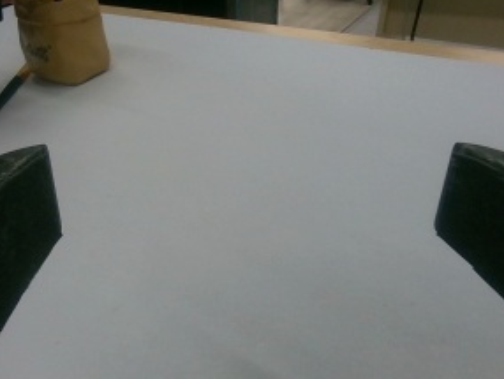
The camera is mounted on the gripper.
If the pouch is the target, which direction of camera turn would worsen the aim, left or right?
right
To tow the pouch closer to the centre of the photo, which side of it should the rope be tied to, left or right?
right
